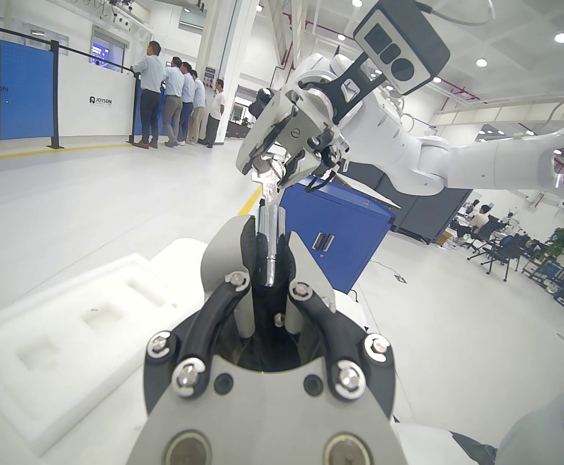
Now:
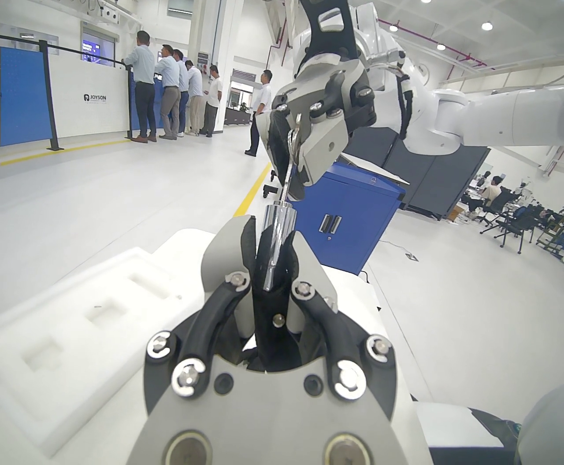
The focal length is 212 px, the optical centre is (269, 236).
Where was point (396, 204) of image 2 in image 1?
[387, 227]
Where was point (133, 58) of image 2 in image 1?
[142, 67]
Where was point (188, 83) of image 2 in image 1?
[193, 95]
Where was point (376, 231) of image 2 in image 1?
[366, 251]
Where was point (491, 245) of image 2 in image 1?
[478, 272]
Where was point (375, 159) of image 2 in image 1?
[368, 183]
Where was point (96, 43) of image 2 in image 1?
[106, 47]
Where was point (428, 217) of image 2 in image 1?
[418, 241]
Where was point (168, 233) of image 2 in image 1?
[162, 240]
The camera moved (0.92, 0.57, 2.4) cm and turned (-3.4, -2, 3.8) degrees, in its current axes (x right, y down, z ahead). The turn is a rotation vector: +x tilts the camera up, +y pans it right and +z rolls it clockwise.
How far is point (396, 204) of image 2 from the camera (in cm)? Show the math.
Match in image 1: (387, 227)
Lens distortion: small
With the camera's turn undone = (387, 227) rotated by (3.4, 2, -3.8) degrees = (396, 206)
Shift in y = 206 - 204 = 2 px, too small to triangulate
Estimated depth: about 112.0 cm
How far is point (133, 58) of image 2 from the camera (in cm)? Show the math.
Match in image 1: (142, 67)
Lens distortion: too large to triangulate
Estimated depth: about 296.1 cm
